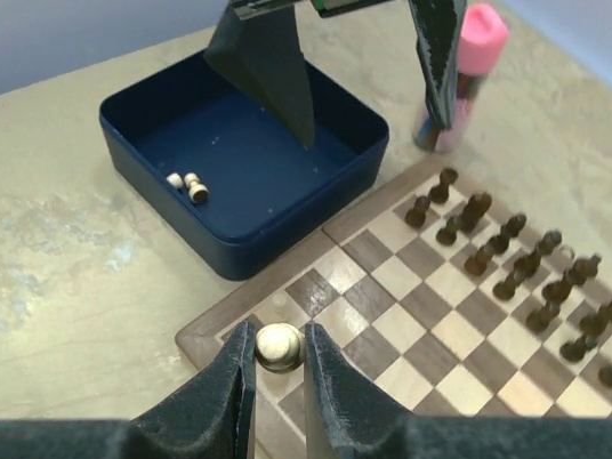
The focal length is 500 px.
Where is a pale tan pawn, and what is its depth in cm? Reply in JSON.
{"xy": [280, 346], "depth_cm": 13.9}
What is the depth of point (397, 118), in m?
0.503
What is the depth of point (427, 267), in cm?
38.6
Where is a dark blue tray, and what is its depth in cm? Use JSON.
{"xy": [249, 246], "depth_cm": 35.6}
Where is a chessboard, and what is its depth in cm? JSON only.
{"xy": [466, 331], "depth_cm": 36.1}
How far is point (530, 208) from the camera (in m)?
0.456
